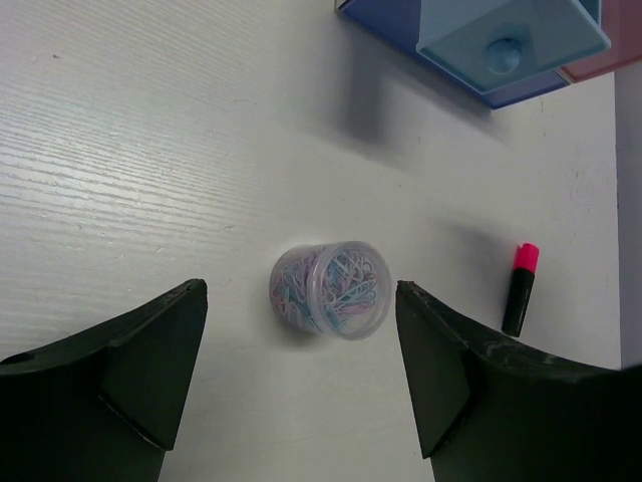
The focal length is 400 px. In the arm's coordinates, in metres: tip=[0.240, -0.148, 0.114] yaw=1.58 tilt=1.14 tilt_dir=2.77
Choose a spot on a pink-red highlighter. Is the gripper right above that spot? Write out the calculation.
Pink-red highlighter: pixel (525, 266)
Spot straight below the gripper: (195, 289)
Offset right in the picture ≈ 0.365 m
Offset up in the picture ≈ 0.029 m
Picture right, in the arm's axes = (cos(yaw), sin(yaw)) = (cos(1.58), sin(1.58)) = (-0.009, 1.000)
Picture up, in the arm's axes = (-sin(yaw), cos(yaw)) = (-1.000, -0.009)
Move = offset right × picture right + offset up × picture up = 0.365 × (-0.009, 1.000) + 0.029 × (-1.000, -0.009) = (-0.032, 0.365) m
Target = tip + move = (0.240, -0.148) + (-0.032, 0.365) = (0.208, 0.217) m
Length of the move = √((-0.032)² + 0.365²) = 0.366 m
Lined up (within 0.02 m)? 0.366 ≥ 0.02, so no
